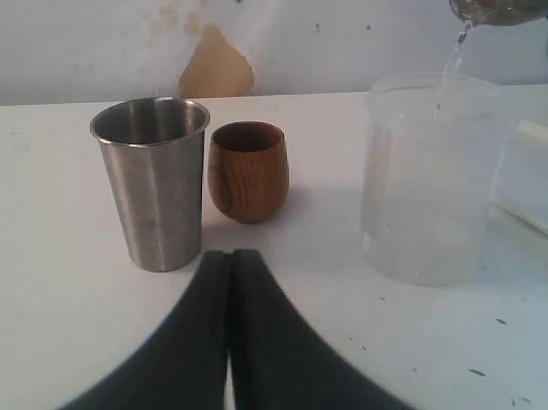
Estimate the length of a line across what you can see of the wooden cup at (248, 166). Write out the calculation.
True size ≈ 9.4 cm
Opposite edges: (248, 121), (248, 222)
Size in pixels = 222 - 121 = 101 px
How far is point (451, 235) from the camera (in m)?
0.360
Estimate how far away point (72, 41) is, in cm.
71.1
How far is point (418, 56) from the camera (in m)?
0.742
